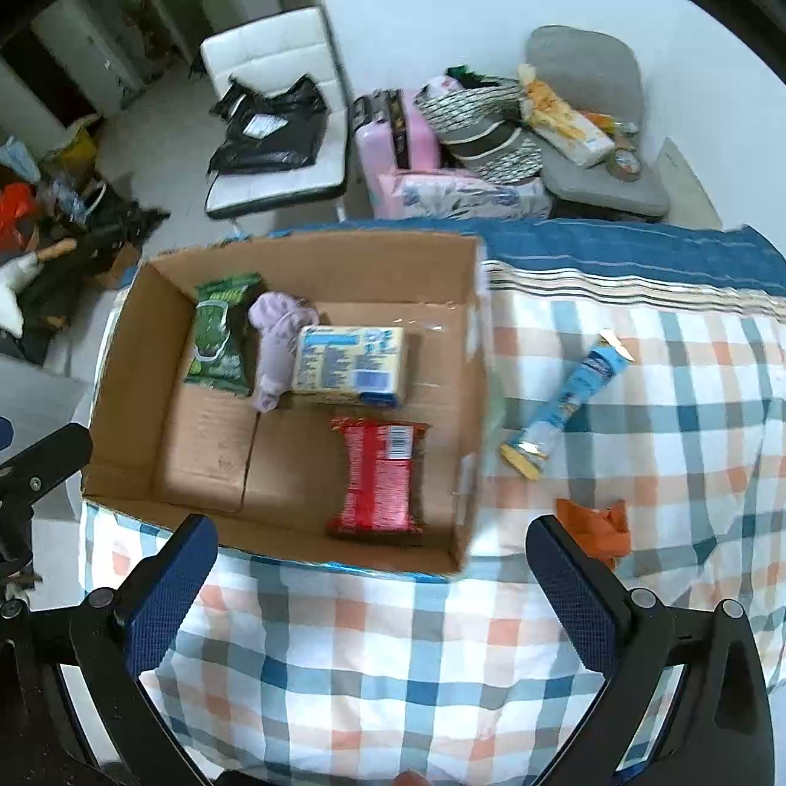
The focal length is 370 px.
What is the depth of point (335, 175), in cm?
86.3
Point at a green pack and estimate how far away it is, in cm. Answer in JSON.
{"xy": [216, 364], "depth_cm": 36.2}
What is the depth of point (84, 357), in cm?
143.6
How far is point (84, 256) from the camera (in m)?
1.257
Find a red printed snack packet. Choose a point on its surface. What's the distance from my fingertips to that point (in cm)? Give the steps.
Where the fingertips would meet: at (374, 513), depth: about 12.9 cm
Red printed snack packet: at (381, 448), depth: about 31.6 cm
Ahead = object depth - fingertip depth = 31.6 - 12.9 = 18.7 cm
Right of the fingertips: about 0.8 cm
Down from the fingertips: about -0.4 cm
Total distance = sqrt(ahead^2 + right^2 + down^2) = sqrt(18.7^2 + 0.8^2 + (-0.4)^2) = 18.7 cm
